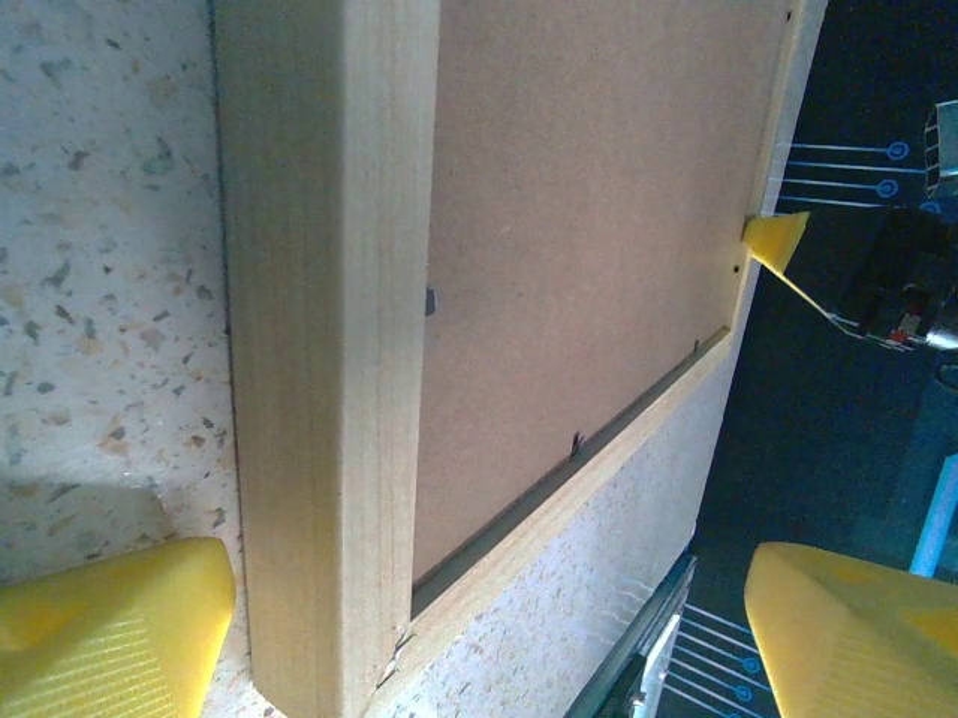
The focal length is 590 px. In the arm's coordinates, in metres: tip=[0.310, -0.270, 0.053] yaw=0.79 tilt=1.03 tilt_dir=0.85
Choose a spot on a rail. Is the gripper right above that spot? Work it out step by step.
Rail: pixel (322, 299)
Where the gripper would land: (403, 534)
Error right in the picture ~ -0.009 m
Error up in the picture ~ 0.045 m
Picture right, in the arm's axes = (cos(yaw), sin(yaw)) = (cos(0.79), sin(0.79)) = (0.704, 0.710)
Picture up, in the arm's axes = (-sin(yaw), cos(yaw)) = (-0.710, 0.704)
Move = error right * picture right + error up * picture up = -0.009 * (0.704, 0.710) + 0.045 * (-0.710, 0.704) = (-0.038, 0.025) m
New position = tip + move = (0.310, -0.270) + (-0.038, 0.025) = (0.272, -0.245) m
Distance to move = sqrt((-0.038)**2 + 0.025**2) = 0.045 m
Lined up (within 0.02 m)? 0.045 >= 0.02, so no
